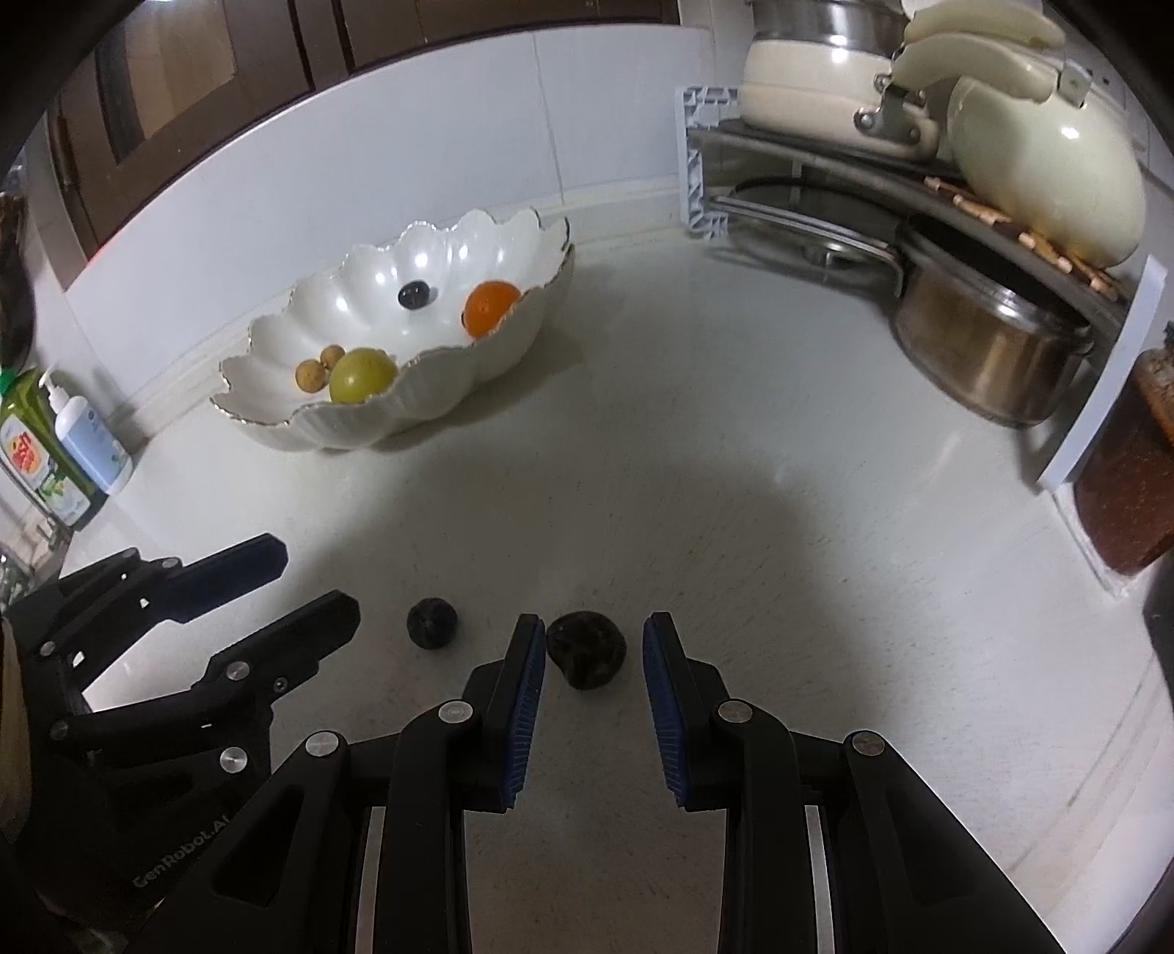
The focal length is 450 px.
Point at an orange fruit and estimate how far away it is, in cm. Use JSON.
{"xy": [489, 306], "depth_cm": 26.6}
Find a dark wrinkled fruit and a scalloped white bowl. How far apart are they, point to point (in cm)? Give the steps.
Dark wrinkled fruit: pixel (586, 649), depth ≈ 15.2 cm
Scalloped white bowl: pixel (411, 411), depth ≈ 22.1 cm
Gap in the image plane ≈ 13.7 cm
Depth gap = 22.1 - 15.2 = 6.9 cm
Straight-line distance = √(gap in the image plane² + depth gap²) = √(13.7² + 6.9²) = 15.3 cm
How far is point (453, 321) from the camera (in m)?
0.34
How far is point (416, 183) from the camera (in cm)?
33.1
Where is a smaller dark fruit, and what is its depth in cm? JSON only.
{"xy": [432, 621], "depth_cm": 17.3}
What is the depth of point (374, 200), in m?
0.33
